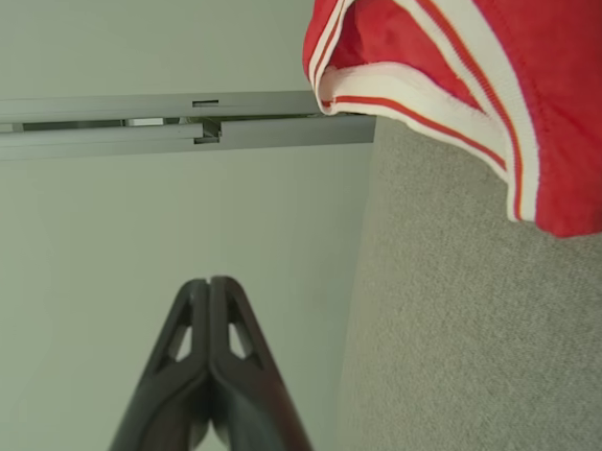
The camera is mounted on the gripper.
Prompt: Please give distance of the red cloth at column 465, row 34 from the spot at column 155, row 120. Roughly is fine. Reply in plain English.
Response: Roughly 21 inches in a straight line.

Prompt: I need to know which of the red cloth at column 465, row 34 and the spot at column 86, row 185 is farther from the camera. Reply in plain English.
Response: The spot at column 86, row 185 is more distant.

Prompt: I'd like to know which is nearer the camera: the spot at column 407, row 330 or the spot at column 254, row 194. Reply in plain English.
Response: Should be the spot at column 407, row 330.

Prompt: how far past the spot at column 416, row 246 is the spot at column 155, row 120, depth-wise
Roughly is fine. Reply in plain English.
Response: It's 14 inches farther away.

Prompt: How far would I have to move to get from the spot at column 86, row 185 to the spot at column 416, row 246 in a straight line? Roughly is fine. Reply in plain English.
Response: Close to 19 inches.

Prompt: Check whether the distance from the camera to the spot at column 369, row 76 exceeds 20 inches. True or false?
Response: False

Prompt: Guess how far the spot at column 341, row 95 is from the lens. Roughly is fine. Reply in plain English.
Response: Roughly 11 inches.

